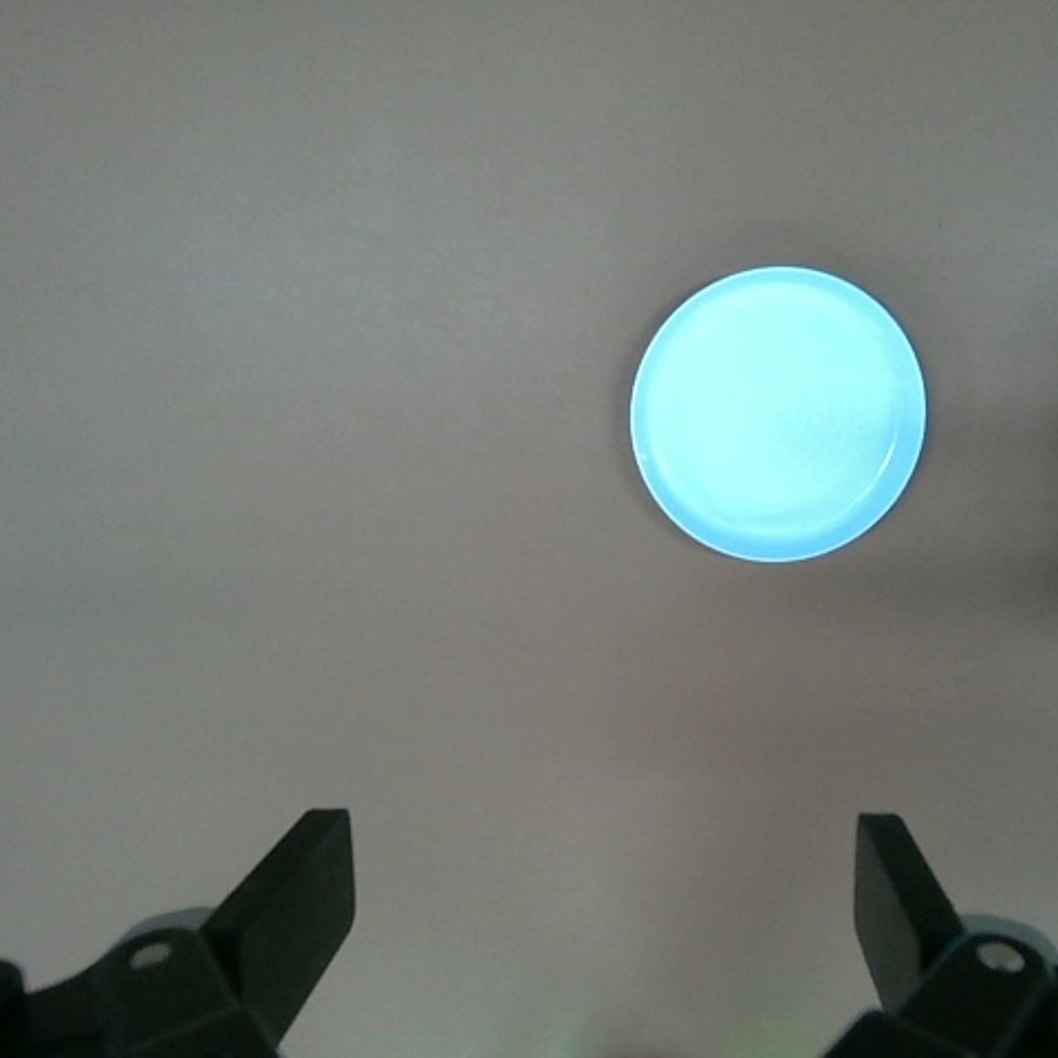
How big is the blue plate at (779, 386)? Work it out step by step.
Physical size ≈ 18.6 cm
Edge pixels: (778, 267), (778, 560)
Size in the image = 560 - 267 = 293 px
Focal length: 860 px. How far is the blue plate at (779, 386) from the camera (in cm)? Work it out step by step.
Distance from the camera = focal length · physical size / size in the image = 860 · 18.6 / 293 = 54.6 cm
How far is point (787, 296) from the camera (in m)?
0.53
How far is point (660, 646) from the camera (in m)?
0.60
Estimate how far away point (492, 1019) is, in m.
0.68
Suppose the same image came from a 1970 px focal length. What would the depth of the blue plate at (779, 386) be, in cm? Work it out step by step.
Distance from the camera = focal length · physical size / size in the image = 1970 · 18.6 / 293 = 125.1 cm
